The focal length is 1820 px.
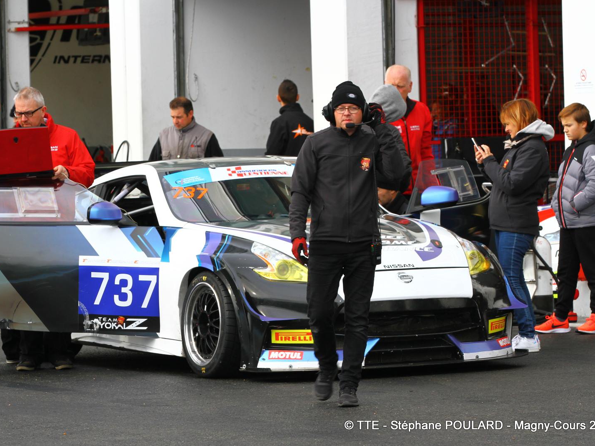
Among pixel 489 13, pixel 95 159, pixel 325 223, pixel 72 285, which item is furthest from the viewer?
pixel 95 159

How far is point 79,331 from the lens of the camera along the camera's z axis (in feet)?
38.9

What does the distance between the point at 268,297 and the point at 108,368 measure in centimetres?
224

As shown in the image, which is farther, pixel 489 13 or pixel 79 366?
pixel 489 13

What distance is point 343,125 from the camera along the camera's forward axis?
9.42 metres

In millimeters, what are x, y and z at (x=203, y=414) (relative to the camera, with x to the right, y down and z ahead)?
(-469, 954, 9083)

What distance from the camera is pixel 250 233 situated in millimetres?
11132

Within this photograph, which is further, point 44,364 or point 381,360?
point 44,364

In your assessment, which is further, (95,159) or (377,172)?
(95,159)

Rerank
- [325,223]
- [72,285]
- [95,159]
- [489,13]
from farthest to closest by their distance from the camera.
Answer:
[95,159], [489,13], [72,285], [325,223]

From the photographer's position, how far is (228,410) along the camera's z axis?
9.23 meters

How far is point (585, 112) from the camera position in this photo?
568 inches

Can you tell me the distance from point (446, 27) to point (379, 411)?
12.9 meters

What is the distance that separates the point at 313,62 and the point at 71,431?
1246 centimetres

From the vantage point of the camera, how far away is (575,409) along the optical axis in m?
8.92

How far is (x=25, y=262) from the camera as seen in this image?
39.0ft

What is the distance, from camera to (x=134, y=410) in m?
9.37

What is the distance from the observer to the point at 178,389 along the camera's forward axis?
1048cm

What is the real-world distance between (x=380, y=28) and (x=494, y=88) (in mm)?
2208

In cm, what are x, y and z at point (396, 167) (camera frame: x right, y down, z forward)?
(52, -29, 963)

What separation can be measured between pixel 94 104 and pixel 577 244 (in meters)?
26.3

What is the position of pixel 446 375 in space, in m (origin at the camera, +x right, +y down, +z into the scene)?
(0.89, 0.91, 10.89)

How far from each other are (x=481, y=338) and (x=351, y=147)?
2.07 metres
